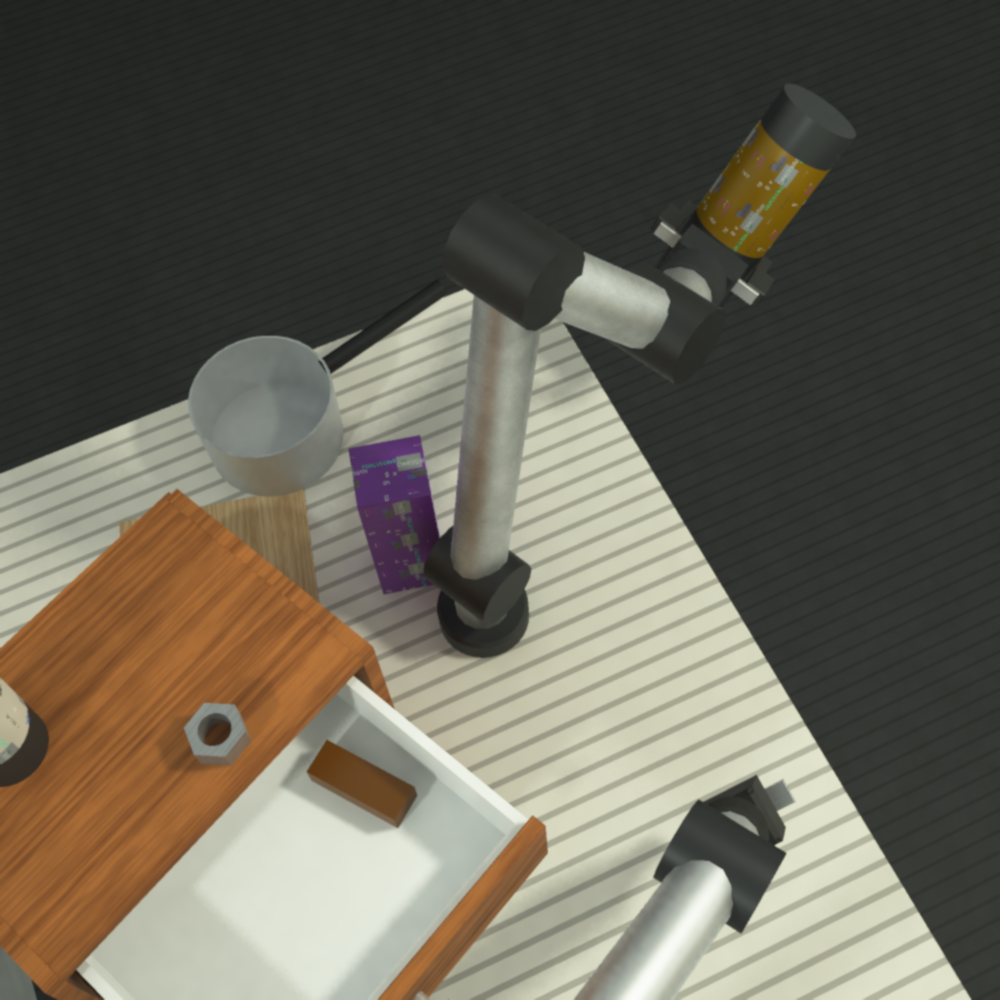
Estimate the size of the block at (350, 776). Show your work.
Actual span ~ 8.2 cm
Opposite edges: (315, 757), (408, 808)
Span in the image = sqrt((408 - 315)**2 + (808 - 757)**2) = 106 px
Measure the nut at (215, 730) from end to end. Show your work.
Actual span ~ 4.8 cm
Opposite edges: (205, 703), (229, 765)
Span in the image = sqrt((229 - 205)**2 + (765 - 703)**2) = 66 px
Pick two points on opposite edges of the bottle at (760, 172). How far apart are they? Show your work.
Actual span ~ 8.6 cm
Opposite edges: (735, 154), (802, 204)
Span in the image = sqrt((802 - 735)**2 + (204 - 154)**2) = 84 px
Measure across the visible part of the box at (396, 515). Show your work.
Actual span ~ 7.6 cm
Opposite edges: (362, 522), (434, 508)
Span in the image = sqrt((434 - 362)**2 + (522 - 508)**2) = 73 px
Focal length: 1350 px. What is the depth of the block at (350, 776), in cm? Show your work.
Depth = focal length * actual span / span in the image = 1350 * 8.2 / 106 = 104.4 cm
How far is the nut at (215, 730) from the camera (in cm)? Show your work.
Depth = focal length * actual span / span in the image = 1350 * 4.8 / 66 = 98.2 cm
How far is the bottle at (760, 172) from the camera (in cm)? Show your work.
Depth = focal length * actual span / span in the image = 1350 * 8.6 / 84 = 138.2 cm
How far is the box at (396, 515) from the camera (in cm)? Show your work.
Depth = focal length * actual span / span in the image = 1350 * 7.6 / 73 = 140.5 cm
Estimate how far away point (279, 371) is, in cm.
167.3
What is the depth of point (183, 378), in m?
2.75
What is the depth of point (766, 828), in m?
1.11
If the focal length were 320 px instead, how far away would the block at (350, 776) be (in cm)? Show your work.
Depth = focal length * actual span / span in the image = 320 * 8.2 / 106 = 24.8 cm
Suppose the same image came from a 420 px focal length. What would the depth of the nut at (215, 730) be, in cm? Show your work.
Depth = focal length * actual span / span in the image = 420 * 4.8 / 66 = 30.5 cm
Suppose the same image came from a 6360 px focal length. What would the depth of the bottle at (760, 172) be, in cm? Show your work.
Depth = focal length * actual span / span in the image = 6360 * 8.6 / 84 = 651.1 cm
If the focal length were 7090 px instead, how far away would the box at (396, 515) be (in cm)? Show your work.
Depth = focal length * actual span / span in the image = 7090 * 7.6 / 73 = 738.1 cm
